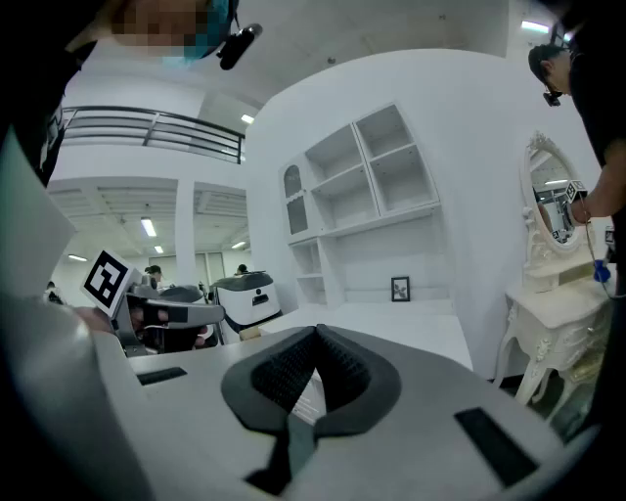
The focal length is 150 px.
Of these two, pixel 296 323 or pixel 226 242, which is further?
pixel 226 242

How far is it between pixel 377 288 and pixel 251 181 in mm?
2260

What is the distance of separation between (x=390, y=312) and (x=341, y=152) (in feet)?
3.930

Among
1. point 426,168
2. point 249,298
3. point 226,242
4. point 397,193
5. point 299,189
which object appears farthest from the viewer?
point 226,242

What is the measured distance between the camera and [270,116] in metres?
1.788

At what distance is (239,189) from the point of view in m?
2.156

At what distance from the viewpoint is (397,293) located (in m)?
0.876

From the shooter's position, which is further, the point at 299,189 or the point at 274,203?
the point at 274,203

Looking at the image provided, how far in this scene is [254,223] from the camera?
2038mm

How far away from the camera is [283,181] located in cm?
117.0

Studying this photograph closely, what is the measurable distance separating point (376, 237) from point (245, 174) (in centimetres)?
240.4

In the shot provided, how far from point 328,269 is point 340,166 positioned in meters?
0.832

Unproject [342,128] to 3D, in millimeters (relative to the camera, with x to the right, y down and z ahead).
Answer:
(182, -823, 814)

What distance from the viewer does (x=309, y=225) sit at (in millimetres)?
1006

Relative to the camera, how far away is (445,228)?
57.0cm

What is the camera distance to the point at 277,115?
1677 millimetres

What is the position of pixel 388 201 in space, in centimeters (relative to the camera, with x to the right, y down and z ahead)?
(49.1, -34.3, 90.8)

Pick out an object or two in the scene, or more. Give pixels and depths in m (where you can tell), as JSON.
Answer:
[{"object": "white vanity table", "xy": [554, 303]}, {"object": "arched door", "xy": [290, 182], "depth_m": 1.118}]
